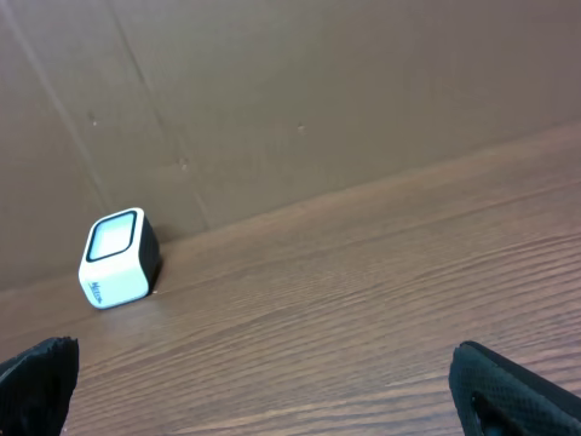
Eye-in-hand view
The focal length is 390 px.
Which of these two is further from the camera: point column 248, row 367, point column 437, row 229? point column 437, row 229
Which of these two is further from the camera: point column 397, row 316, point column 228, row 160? point column 228, row 160
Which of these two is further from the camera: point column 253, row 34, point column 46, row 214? point column 46, row 214
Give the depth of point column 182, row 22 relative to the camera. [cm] 51.7
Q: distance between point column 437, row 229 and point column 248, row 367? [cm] 25.7
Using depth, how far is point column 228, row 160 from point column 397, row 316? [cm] 36.0
